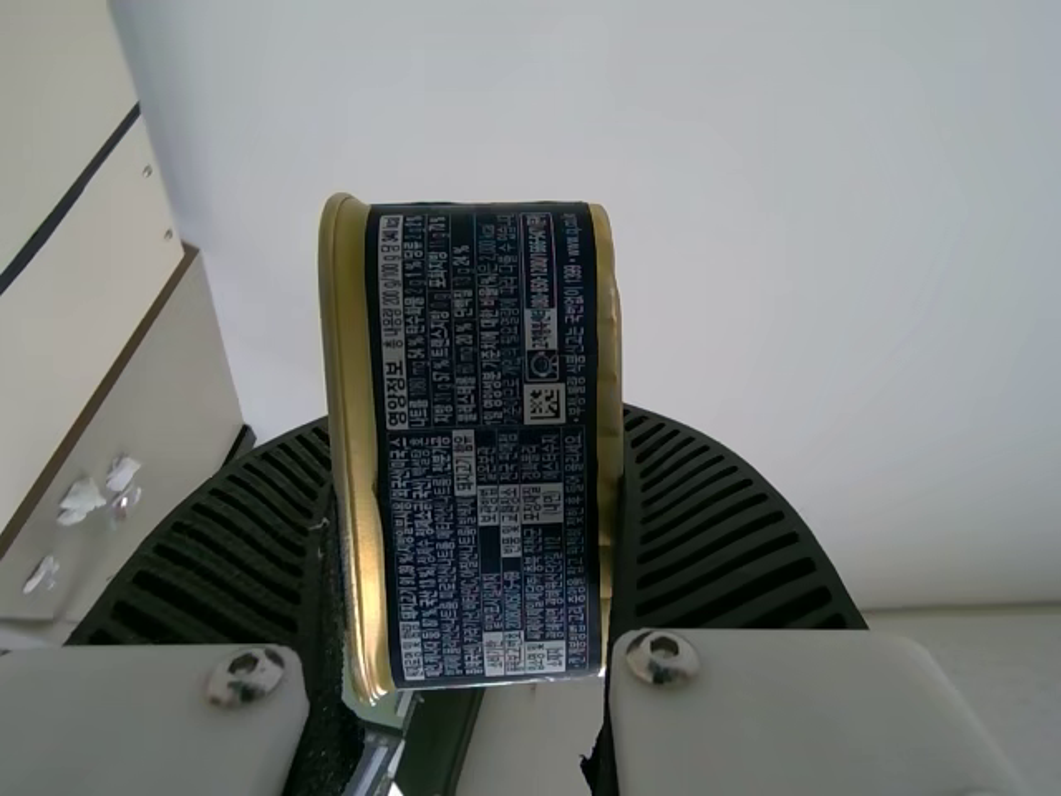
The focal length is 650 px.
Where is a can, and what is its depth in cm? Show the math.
Pixel: (469, 315)
Opposite edges: (463, 206), (496, 682)
Apparent span = √((496 − 463)² + (682 − 206)²) = 477 px
Physical span ≈ 8.0 cm
Distance = focal length × physical span / apparent span = 650 × 8.0 / 477 = 10.9 cm
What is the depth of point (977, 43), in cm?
49.1
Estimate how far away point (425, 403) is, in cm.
10.2
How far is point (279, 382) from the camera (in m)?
1.350
